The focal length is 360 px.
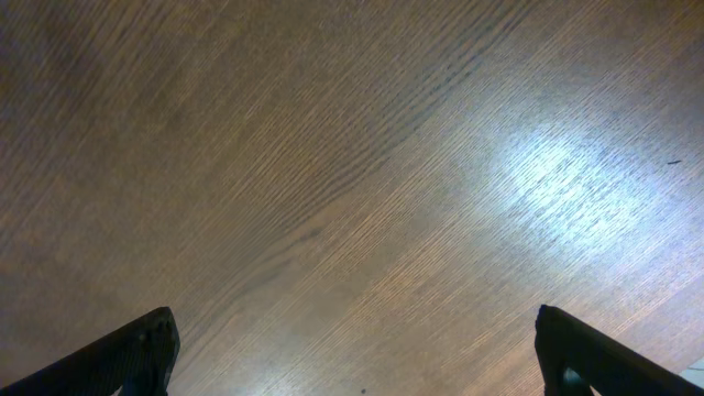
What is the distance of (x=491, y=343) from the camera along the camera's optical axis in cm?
32.9

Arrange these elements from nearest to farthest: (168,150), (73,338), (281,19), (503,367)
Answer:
(281,19)
(168,150)
(73,338)
(503,367)

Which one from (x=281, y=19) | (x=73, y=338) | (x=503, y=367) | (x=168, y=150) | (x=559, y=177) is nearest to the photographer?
(x=281, y=19)

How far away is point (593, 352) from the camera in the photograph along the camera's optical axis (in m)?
0.070

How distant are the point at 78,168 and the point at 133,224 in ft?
0.178

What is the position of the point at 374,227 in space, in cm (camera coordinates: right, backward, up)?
(2.0, -28.3, -2.4)

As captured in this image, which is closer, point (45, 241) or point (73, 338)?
point (45, 241)

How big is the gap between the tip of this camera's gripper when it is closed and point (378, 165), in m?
0.182

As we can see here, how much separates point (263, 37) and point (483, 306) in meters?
0.279

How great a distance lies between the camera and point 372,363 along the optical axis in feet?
1.081

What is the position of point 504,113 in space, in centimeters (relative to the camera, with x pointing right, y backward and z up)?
(11.3, -25.8, 6.0)

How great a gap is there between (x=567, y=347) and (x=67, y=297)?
1.161 ft

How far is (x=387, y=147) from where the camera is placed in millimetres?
262

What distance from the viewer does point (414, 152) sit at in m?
0.264

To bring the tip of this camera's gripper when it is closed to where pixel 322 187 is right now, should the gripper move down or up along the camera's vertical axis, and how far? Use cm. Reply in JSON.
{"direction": "up", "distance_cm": 4.2}

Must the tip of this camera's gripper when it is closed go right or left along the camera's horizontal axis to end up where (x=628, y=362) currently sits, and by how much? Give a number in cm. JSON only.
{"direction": "right", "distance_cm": 5.3}

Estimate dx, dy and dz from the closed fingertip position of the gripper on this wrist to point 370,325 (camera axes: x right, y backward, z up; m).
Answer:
(0.019, -0.220, -0.078)

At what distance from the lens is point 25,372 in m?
0.313

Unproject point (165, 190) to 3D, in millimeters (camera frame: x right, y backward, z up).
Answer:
(-136, -264, 4)

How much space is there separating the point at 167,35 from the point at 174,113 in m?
0.050

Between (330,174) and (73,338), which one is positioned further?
(73,338)

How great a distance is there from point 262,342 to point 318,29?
0.259 m

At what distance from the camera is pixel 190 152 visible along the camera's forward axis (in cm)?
25.5

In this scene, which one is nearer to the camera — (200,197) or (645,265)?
(200,197)

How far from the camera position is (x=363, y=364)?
1.080 ft

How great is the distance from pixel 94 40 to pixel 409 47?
206mm

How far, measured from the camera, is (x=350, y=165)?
26.5cm
